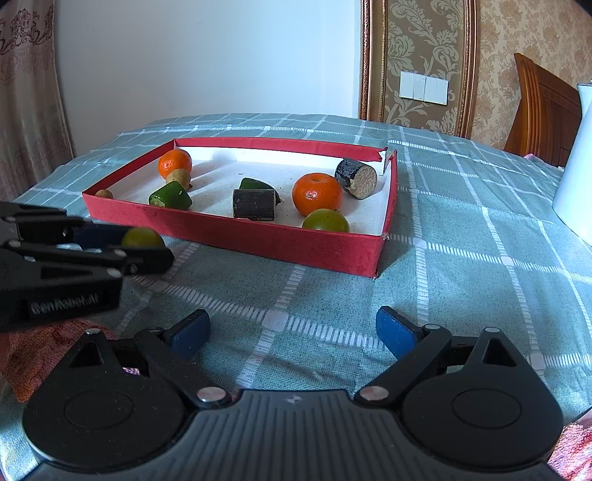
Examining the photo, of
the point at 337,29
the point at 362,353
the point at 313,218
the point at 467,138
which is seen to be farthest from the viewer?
the point at 467,138

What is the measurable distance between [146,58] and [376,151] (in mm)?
971

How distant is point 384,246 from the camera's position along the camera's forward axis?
0.215 metres

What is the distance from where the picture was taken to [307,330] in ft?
0.504

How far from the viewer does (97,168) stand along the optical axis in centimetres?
41.1

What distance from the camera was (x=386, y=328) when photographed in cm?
12.8

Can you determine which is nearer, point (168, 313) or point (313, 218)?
point (168, 313)

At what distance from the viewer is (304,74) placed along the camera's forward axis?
79.6 centimetres

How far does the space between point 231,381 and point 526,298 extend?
22.2cm

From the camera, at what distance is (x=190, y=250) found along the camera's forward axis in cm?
21.5

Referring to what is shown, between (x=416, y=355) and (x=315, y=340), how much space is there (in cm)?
8.4

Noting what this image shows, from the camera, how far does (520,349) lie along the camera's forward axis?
126 millimetres

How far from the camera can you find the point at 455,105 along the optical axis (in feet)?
2.413

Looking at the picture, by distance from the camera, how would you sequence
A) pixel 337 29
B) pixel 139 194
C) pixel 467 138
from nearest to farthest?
1. pixel 139 194
2. pixel 337 29
3. pixel 467 138

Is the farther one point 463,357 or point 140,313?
point 140,313

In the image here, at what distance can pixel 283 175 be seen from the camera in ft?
1.053

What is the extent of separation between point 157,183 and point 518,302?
406mm

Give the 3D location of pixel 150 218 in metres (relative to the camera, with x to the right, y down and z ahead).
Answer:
(-0.125, -0.025, 0.219)

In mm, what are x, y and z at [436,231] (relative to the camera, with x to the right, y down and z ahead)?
(133, -14, 233)

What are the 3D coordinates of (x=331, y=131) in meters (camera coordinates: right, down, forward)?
(0.074, -0.225, 0.504)

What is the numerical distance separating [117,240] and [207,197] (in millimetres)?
128

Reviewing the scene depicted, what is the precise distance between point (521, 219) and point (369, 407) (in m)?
0.337

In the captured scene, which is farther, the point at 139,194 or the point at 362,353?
the point at 139,194
